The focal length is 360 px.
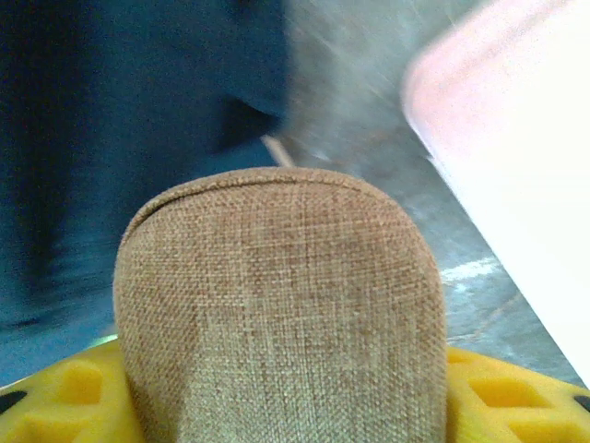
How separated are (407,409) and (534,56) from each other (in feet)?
0.482

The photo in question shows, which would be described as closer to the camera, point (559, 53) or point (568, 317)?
point (559, 53)

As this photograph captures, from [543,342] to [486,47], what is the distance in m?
0.138

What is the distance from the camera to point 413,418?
6.1cm

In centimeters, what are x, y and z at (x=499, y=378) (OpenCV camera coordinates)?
(3.9, 3.1, 7.0)

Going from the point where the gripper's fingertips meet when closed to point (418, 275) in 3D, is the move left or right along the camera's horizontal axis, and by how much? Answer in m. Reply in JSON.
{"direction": "right", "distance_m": 0.020}

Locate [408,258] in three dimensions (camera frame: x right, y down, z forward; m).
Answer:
(0.019, 0.007, 0.061)

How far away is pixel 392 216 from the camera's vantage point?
6.3 centimetres

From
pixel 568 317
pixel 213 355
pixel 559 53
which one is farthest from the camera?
pixel 568 317

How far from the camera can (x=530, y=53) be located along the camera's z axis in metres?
0.142

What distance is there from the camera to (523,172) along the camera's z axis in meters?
0.154

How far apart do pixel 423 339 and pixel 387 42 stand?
134 mm

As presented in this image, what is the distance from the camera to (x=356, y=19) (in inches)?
6.07

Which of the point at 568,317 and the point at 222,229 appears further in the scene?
the point at 568,317

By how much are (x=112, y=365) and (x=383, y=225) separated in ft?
0.198

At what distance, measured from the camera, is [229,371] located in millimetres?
60

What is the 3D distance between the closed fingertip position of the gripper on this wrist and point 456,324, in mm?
118

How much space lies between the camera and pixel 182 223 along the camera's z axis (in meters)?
0.062

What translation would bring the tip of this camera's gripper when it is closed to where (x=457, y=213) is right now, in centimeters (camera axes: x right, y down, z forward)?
(7.3, -3.7, 7.2)

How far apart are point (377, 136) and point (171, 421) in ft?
0.454

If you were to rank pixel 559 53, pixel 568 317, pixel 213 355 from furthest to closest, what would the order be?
1. pixel 568 317
2. pixel 559 53
3. pixel 213 355

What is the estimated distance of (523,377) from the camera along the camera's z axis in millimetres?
70

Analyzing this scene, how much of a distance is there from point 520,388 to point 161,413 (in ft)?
0.222

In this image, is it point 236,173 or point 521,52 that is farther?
point 521,52

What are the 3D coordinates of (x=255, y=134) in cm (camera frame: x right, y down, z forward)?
(-2.1, -4.1, 17.6)

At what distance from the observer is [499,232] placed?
16.3cm

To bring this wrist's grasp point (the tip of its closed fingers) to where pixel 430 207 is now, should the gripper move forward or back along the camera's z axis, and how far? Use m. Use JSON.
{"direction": "forward", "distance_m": 0.074}
